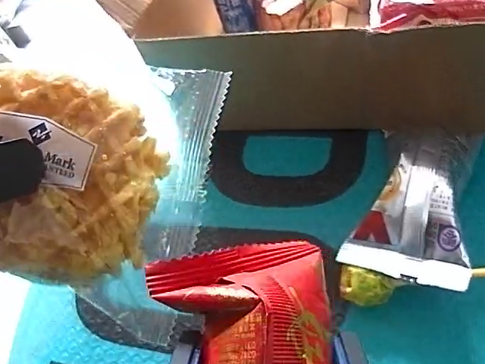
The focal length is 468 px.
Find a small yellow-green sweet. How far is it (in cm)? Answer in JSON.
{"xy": [367, 286], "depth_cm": 21.9}
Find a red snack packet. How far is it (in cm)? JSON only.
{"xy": [264, 358], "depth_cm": 9.4}
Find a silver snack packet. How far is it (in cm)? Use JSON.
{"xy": [420, 206], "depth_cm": 20.8}
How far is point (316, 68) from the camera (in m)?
0.244
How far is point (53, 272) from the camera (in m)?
0.149
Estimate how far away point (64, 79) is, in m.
0.143
